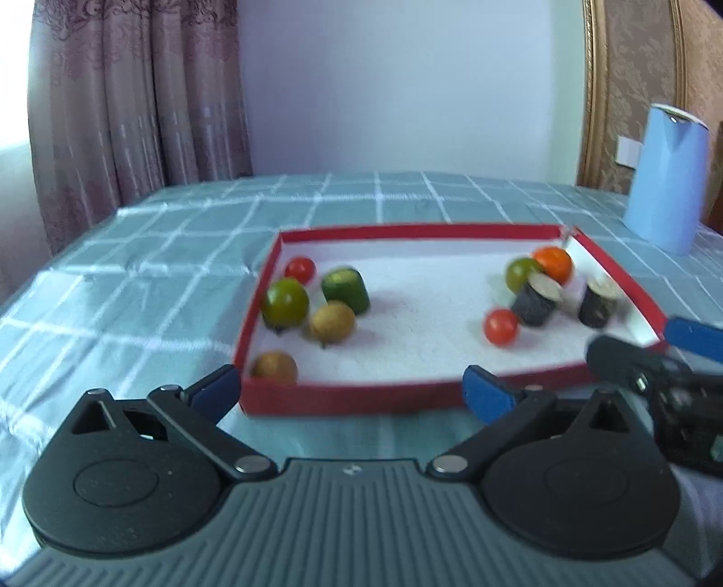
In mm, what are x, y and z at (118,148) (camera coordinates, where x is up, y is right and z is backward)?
(371, -633, -694)

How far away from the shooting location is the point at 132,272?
13.02 inches

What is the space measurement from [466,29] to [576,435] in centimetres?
119.8

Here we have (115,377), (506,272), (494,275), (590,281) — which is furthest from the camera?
(494,275)

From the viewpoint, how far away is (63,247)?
603 mm

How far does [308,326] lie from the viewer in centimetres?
24.9

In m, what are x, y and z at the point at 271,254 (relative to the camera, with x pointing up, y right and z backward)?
(0.027, -0.070, -0.288)

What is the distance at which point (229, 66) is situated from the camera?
3.474 feet

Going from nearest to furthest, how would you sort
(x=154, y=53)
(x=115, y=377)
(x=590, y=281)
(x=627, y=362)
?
(x=627, y=362) < (x=115, y=377) < (x=590, y=281) < (x=154, y=53)

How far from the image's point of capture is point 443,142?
3.464ft

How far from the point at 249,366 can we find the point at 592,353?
0.186m

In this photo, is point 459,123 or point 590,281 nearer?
point 590,281

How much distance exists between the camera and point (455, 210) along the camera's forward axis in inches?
18.03

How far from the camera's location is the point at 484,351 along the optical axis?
0.221 m

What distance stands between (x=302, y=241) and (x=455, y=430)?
22.5cm

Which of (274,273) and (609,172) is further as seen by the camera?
(609,172)

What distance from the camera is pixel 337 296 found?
0.248 metres

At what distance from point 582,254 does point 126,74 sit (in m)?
1.050

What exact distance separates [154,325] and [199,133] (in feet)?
3.545

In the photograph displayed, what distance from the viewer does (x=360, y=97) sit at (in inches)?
41.51

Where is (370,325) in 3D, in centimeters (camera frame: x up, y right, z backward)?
(-3.0, 1.4, -24.9)

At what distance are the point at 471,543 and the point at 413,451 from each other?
0.132 m

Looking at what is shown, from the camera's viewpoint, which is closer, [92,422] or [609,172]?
[92,422]
